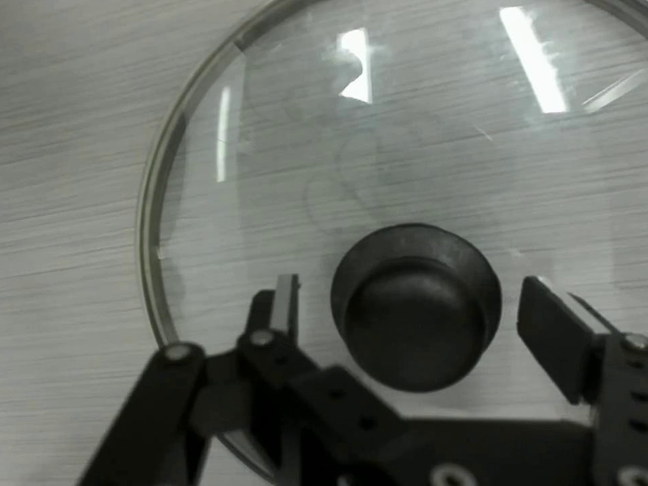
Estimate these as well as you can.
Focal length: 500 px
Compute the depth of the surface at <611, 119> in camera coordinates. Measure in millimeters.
184

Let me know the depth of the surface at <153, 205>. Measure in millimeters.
219

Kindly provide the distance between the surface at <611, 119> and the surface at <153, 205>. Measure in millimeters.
187

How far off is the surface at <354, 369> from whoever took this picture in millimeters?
232

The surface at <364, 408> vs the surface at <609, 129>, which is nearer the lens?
surface at <364, 408>

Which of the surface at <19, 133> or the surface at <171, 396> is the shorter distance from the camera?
surface at <171, 396>

